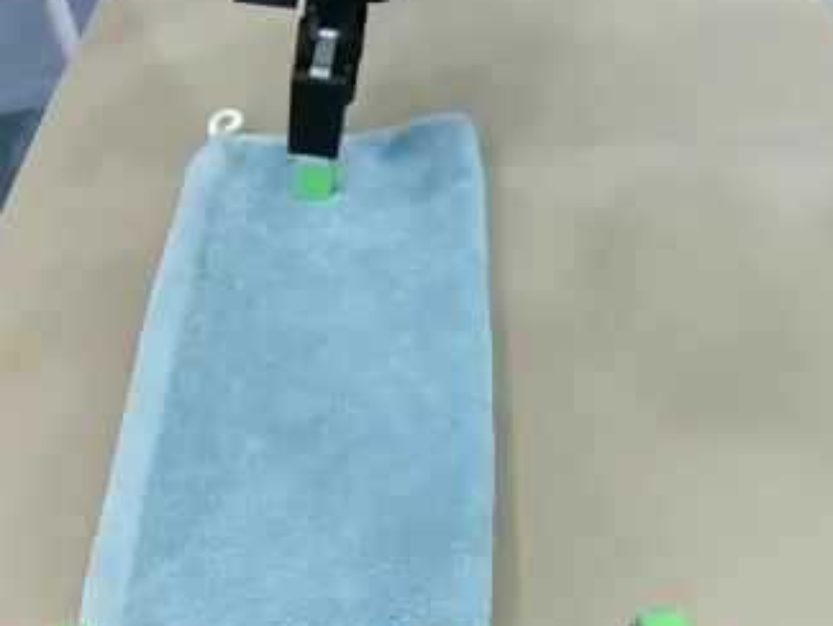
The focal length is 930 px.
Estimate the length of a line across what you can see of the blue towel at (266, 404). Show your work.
Physical size ≈ 17.9 cm
Edges: (126, 404), (490, 404)
Apparent size = 490 - 126 = 364 px
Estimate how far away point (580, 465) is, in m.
0.41
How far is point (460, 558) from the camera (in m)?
0.39
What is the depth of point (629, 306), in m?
0.46
